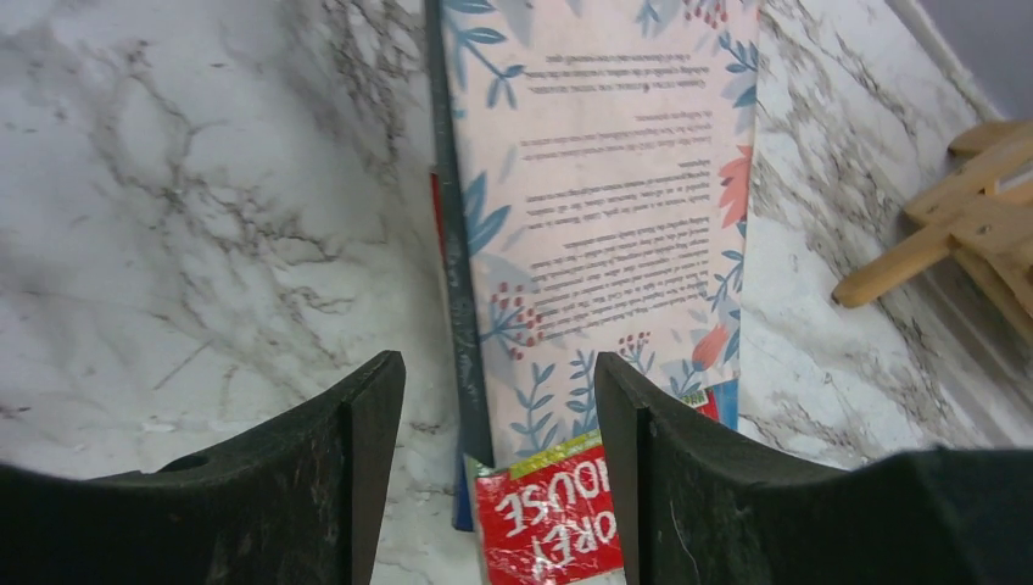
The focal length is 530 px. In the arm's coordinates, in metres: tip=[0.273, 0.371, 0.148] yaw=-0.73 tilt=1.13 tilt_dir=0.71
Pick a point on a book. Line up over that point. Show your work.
Book: pixel (593, 94)
Spot straight below the gripper: (467, 374)
Error right in the picture ~ 0.036 m
Error up in the picture ~ 0.092 m
Picture right, in the arm's axes = (cos(yaw), sin(yaw)) = (cos(-0.73), sin(-0.73)) = (0.745, -0.667)
Picture up, in the arm's axes = (-sin(yaw), cos(yaw)) = (0.667, 0.745)
Move = error right * picture right + error up * picture up = 0.036 * (0.745, -0.667) + 0.092 * (0.667, 0.745) = (0.088, 0.045) m
New position = tip + move = (0.273, 0.371) + (0.088, 0.045) = (0.361, 0.416) m
Distance to move = sqrt(0.088**2 + 0.045**2) = 0.099 m
Lined up to begin with (within 0.02 m)? 0.099 >= 0.02, so no
